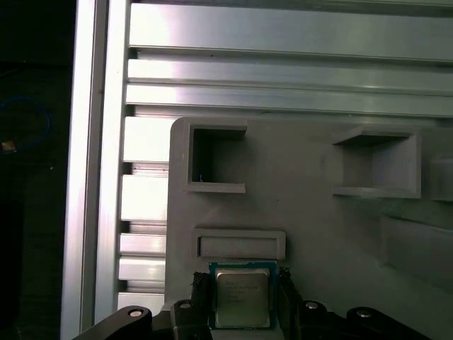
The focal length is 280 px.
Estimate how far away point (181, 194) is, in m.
0.184
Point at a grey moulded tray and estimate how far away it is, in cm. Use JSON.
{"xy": [381, 155], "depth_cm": 17.5}
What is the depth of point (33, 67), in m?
1.013
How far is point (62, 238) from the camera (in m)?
1.021
